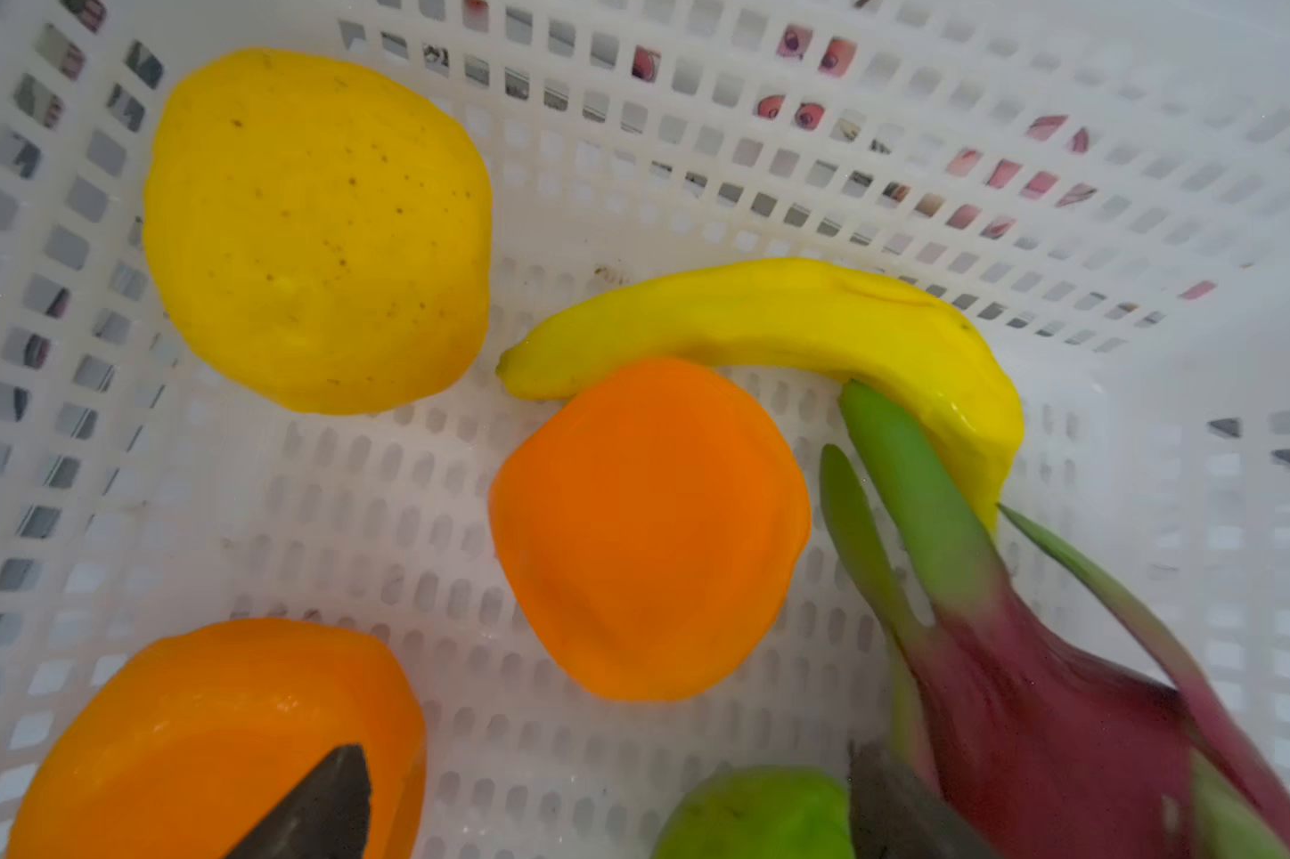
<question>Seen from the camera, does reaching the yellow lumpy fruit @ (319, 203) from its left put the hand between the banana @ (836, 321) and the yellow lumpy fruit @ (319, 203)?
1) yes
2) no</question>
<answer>2)</answer>
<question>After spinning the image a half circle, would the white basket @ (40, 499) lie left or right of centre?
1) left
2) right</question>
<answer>2)</answer>
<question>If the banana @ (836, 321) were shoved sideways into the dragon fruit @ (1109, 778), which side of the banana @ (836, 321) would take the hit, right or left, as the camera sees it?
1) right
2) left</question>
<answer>1)</answer>
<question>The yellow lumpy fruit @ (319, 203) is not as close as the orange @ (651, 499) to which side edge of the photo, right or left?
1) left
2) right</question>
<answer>2)</answer>
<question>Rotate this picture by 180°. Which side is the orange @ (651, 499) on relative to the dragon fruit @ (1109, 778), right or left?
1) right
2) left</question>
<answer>1)</answer>
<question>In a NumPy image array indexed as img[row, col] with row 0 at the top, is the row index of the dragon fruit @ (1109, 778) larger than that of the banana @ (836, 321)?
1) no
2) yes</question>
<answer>2)</answer>
